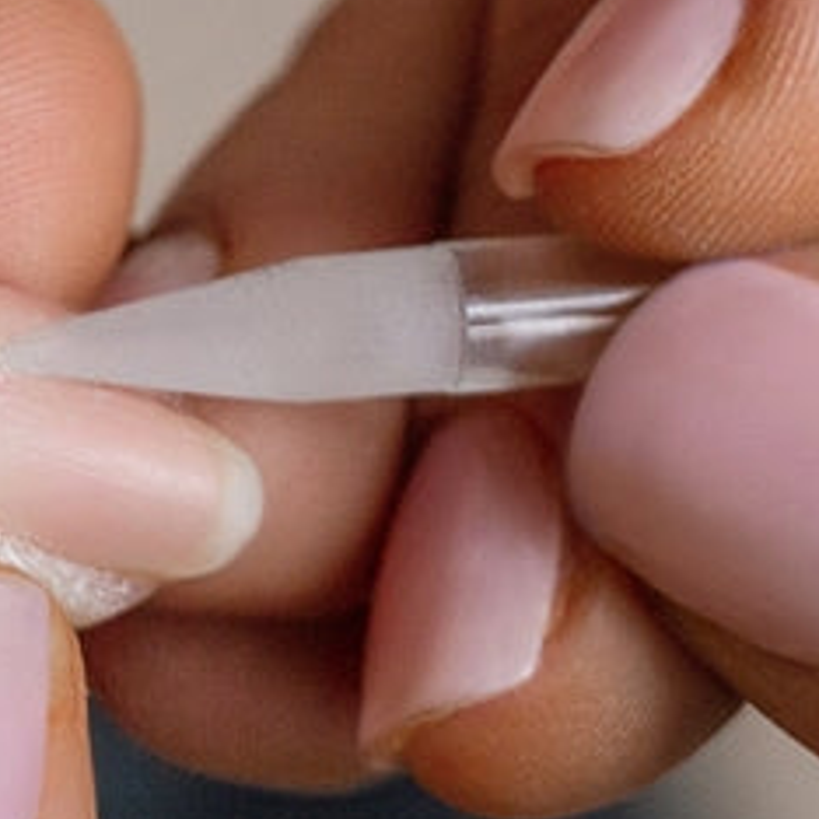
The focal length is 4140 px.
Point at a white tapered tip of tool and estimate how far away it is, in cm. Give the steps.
Pixel: (274, 334)
Edge pixels: (1, 358), (460, 316)
Apparent span = sqrt((460 - 1)^2 + (358 - 316)^2) = 461 px
Actual span: about 1.7 cm
Depth = focal length * actual span / apparent span = 4140 * 1.7 / 461 = 15.3 cm
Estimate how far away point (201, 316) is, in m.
0.152
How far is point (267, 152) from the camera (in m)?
0.193
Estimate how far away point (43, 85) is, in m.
0.166
